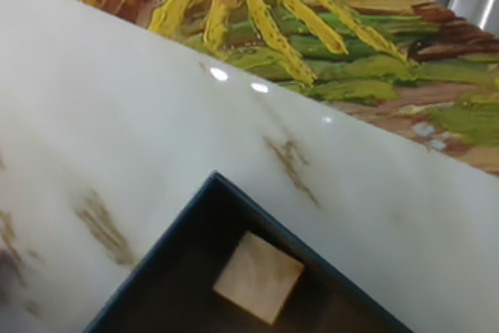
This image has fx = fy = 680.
Am I right that the block at 262,271 is wider than 6 centimeters?
No
